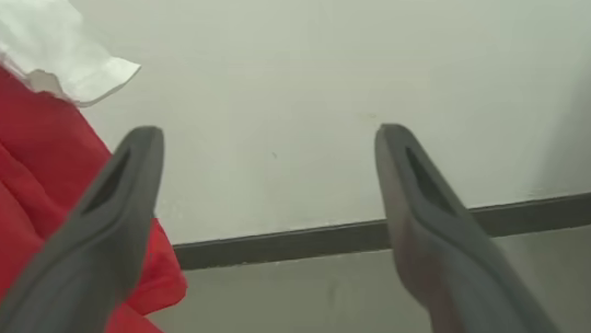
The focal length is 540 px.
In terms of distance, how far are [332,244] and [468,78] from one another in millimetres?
305

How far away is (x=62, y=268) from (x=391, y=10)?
51.2 cm

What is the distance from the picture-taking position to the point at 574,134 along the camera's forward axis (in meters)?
0.600

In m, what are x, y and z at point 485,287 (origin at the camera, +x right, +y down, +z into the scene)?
(0.026, 0.016, 0.075)

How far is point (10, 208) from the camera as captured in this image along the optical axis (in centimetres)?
21.7

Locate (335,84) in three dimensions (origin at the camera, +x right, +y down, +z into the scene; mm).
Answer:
(45, -92, 605)

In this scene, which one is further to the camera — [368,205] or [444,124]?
[368,205]

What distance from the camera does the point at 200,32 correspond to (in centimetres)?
58.8

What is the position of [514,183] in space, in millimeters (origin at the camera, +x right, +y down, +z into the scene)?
(264, 20, 654)

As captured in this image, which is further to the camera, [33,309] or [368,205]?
[368,205]

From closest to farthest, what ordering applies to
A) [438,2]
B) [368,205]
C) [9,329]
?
[9,329] < [438,2] < [368,205]

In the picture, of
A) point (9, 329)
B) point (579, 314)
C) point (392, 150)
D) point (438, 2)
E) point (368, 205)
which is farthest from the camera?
point (368, 205)

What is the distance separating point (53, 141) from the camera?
24.5 cm

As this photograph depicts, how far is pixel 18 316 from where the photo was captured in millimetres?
71

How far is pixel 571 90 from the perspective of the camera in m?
0.566

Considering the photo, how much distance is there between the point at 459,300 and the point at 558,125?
1.935 ft

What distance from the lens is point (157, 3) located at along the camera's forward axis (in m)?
0.575

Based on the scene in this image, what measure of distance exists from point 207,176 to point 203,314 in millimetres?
201

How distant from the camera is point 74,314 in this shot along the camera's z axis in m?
0.074

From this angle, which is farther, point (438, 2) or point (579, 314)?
point (579, 314)

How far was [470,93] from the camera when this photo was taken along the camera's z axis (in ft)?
1.928

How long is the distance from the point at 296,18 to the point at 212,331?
0.435 m

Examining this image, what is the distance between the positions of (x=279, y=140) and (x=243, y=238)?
0.186m
